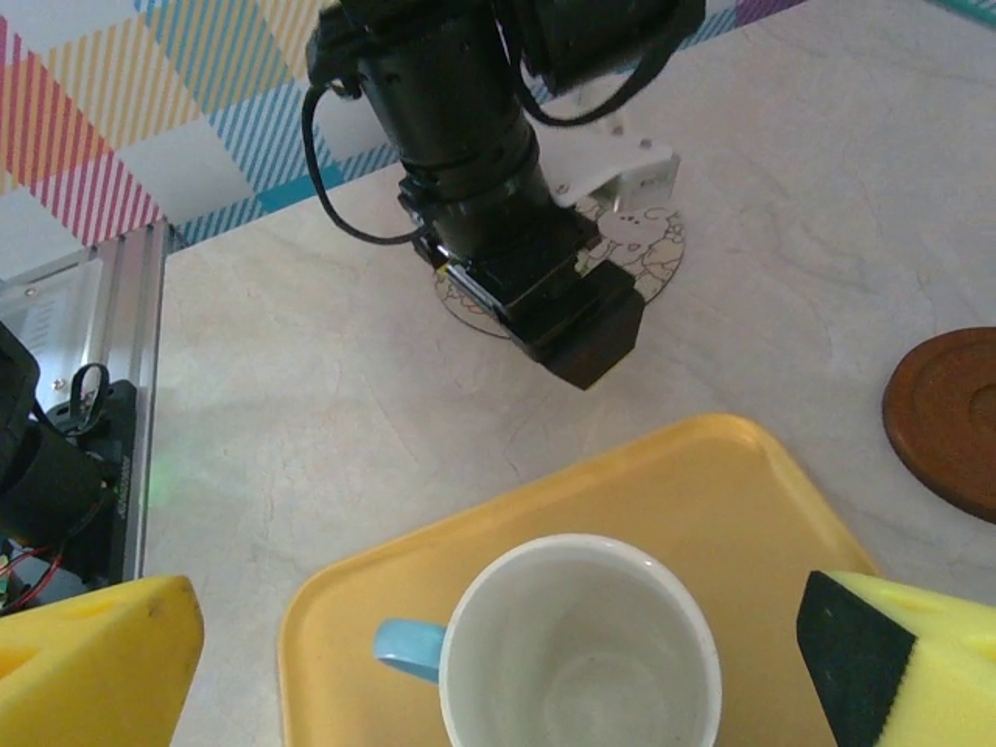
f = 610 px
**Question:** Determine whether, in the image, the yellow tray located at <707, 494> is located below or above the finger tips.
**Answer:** above

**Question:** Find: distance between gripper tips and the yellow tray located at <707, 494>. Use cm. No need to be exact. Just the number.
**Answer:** 24

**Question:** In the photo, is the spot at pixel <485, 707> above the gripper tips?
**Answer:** no

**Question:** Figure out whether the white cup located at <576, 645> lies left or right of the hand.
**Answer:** right

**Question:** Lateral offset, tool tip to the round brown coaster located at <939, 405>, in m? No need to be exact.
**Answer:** 0.22 right

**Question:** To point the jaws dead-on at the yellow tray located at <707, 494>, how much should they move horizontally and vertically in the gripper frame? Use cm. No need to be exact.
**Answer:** 11 right, then 12 down

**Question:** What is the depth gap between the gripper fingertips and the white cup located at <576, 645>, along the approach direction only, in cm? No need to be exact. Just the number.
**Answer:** 12

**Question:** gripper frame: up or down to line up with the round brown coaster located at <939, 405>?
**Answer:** down

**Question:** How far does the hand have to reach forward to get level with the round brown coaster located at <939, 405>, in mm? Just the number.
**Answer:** 196

